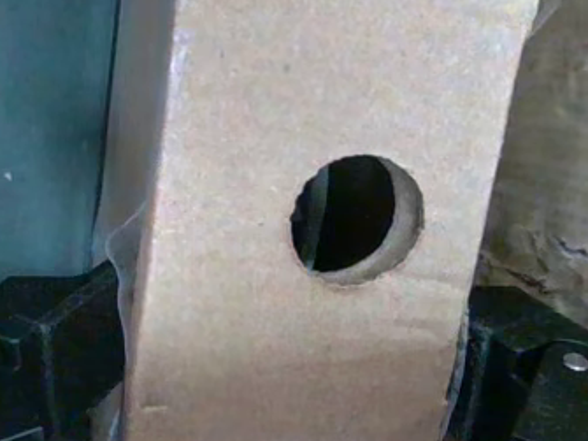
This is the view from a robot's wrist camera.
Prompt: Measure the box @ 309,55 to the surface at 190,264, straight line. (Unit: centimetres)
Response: 3.5 cm

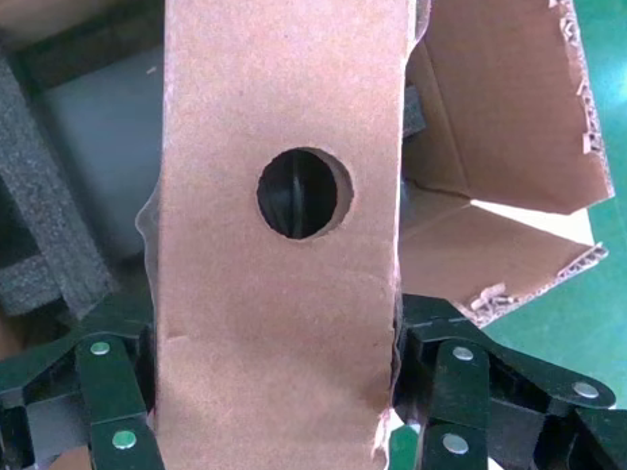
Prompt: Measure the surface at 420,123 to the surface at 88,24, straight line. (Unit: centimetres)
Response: 30.0 cm

